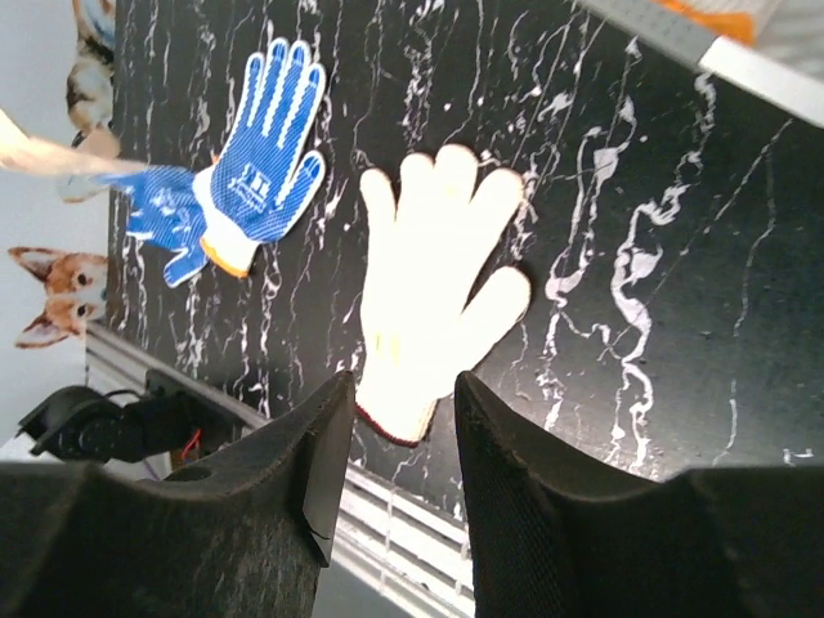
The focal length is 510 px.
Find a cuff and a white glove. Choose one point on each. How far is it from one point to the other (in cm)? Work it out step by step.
Cuff: pixel (393, 406), depth ~ 38.5 cm
White glove: pixel (430, 243), depth ~ 36.3 cm
Difference across the image ~ 12.3 cm
Depth difference = 38.5 - 36.3 = 2.2 cm
Straight-line distance = sqrt(difference across the image**2 + depth difference**2) = sqrt(12.3**2 + 2.2**2) = 12.5 cm
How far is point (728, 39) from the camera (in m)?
0.179
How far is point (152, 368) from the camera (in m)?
0.639
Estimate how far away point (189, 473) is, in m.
0.073
